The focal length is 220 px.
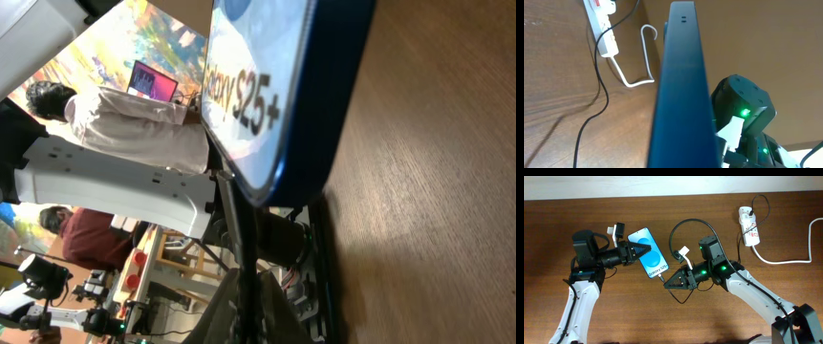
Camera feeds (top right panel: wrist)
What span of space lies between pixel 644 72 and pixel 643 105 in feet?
0.453

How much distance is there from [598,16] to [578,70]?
0.163 m

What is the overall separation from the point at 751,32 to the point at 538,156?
2.625 feet

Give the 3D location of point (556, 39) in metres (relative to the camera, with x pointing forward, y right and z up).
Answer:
(0.437, -0.226, 0.085)

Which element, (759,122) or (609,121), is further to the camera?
(609,121)

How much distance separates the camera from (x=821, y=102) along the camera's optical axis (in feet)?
2.637

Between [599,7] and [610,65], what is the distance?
143mm

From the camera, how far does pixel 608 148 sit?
1.620 feet

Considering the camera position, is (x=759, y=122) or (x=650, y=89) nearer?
(x=759, y=122)

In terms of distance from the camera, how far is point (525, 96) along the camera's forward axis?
0.341 meters

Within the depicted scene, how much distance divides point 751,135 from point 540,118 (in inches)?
12.73

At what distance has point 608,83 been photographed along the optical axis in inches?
22.16

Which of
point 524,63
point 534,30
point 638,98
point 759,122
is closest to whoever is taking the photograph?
point 759,122

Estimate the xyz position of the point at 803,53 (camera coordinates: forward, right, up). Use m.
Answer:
(0.813, 0.498, 0.118)

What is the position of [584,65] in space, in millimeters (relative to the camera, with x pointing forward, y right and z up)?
(495, -196, 41)

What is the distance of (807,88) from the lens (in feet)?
2.673

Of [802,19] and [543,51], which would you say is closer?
[543,51]

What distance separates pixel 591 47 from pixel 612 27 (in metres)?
0.111

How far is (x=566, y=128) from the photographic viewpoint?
398mm

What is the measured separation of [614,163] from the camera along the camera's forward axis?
0.497 m

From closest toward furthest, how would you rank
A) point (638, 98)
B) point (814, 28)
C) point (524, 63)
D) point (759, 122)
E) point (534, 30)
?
point (759, 122) → point (524, 63) → point (534, 30) → point (638, 98) → point (814, 28)

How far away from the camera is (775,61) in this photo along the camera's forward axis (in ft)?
2.758

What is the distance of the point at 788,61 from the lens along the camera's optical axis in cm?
82.8
